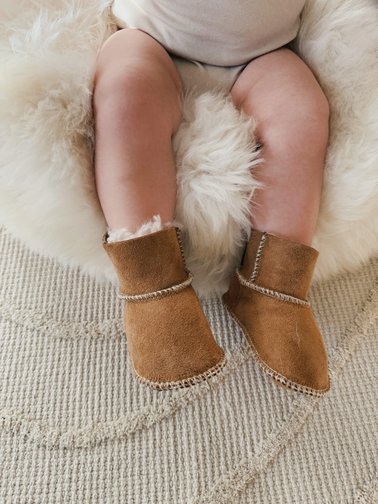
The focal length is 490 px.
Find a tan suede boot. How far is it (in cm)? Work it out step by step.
Pixel: (279, 313)
Edge pixels: (255, 231), (304, 393)
Size in pixels = √((304 − 255)² + (393 − 231)²) = 169 px
Real size ≈ 14.0 cm
Distance from the camera = focal length × real size / size in pixels = 490 × 14.0 / 169 = 40.6 cm
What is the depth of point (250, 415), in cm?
46.9
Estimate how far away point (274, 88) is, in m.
0.434
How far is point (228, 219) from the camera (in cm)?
41.8
